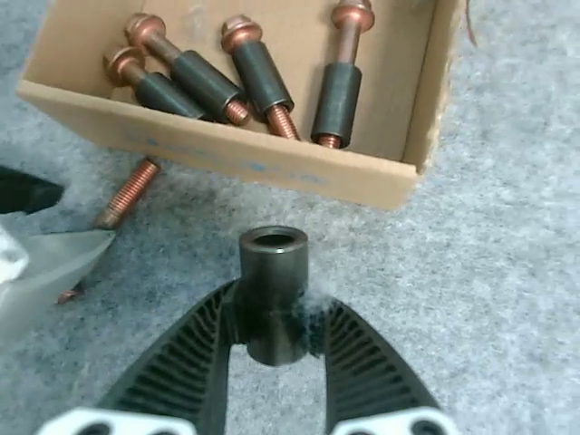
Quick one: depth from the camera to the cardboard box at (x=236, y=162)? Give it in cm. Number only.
16.5

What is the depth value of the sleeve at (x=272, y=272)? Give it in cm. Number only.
9.7

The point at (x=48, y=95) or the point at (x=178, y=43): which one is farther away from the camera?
point at (x=178, y=43)

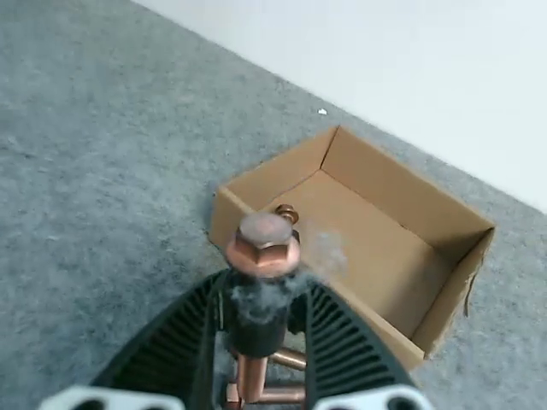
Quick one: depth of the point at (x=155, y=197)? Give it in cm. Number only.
29.3

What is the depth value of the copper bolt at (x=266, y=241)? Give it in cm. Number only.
9.7

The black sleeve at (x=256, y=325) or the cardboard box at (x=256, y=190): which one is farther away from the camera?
cardboard box

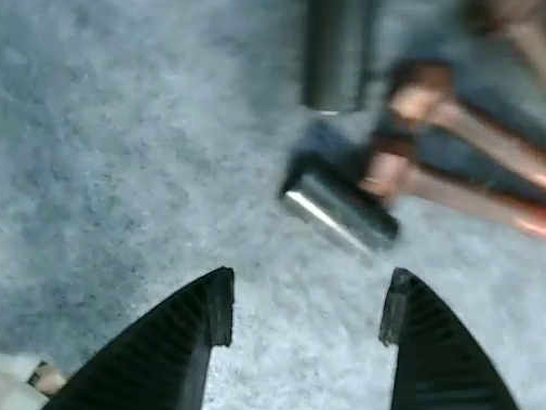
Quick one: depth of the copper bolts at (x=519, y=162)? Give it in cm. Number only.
13.2

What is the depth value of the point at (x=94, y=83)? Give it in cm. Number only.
13.7

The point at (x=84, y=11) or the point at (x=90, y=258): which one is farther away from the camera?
point at (x=90, y=258)

